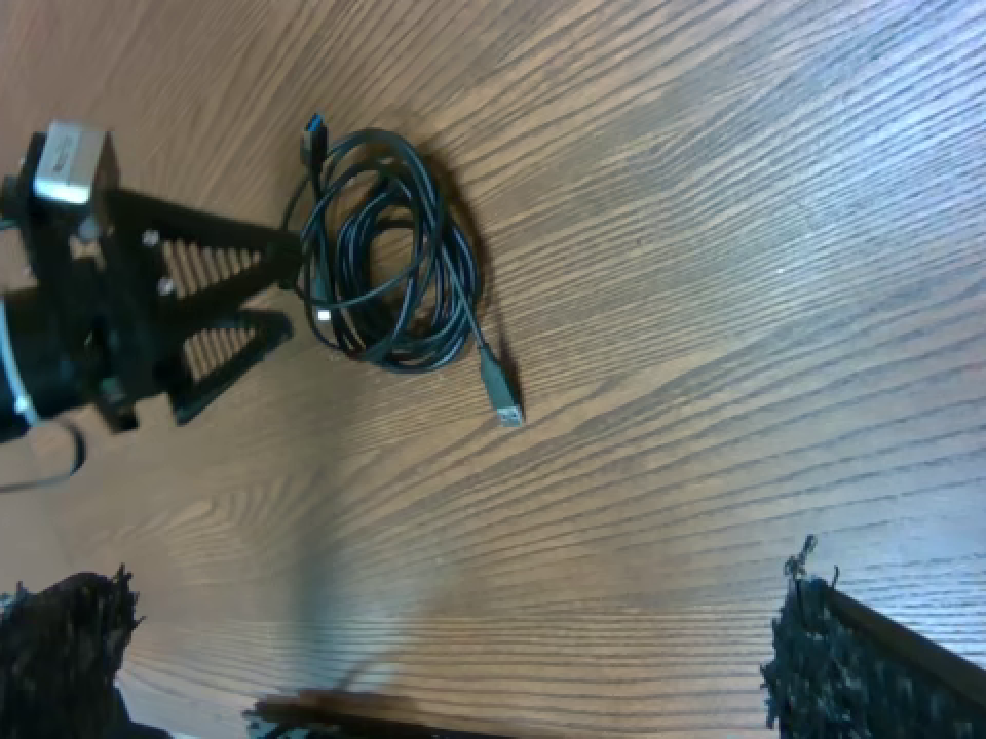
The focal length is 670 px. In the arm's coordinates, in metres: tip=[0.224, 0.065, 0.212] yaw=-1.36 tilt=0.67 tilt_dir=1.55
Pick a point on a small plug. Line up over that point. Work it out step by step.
Small plug: pixel (498, 386)
Going straight down, the gripper lands at: (805, 330)
Gap right in the image ≈ -0.141 m
Gap up in the image ≈ -0.051 m
Image right, in the arm's axes = (cos(yaw), sin(yaw)) = (cos(-1.36), sin(-1.36)) = (0.209, -0.978)
Image up, in the arm's axes = (-sin(yaw), cos(yaw)) = (0.978, 0.209)
Move = gap right × image right + gap up × image up = -0.141 × (0.209, -0.978) + (-0.051) × (0.978, 0.209) = (-0.079, 0.127) m
New position = tip + move = (0.224, 0.065) + (-0.079, 0.127) = (0.145, 0.192) m
Distance to move = √((-0.079)² + 0.127²) = 0.150 m
Already lined up (within 0.02 m)? 0.150 ≥ 0.02, so no
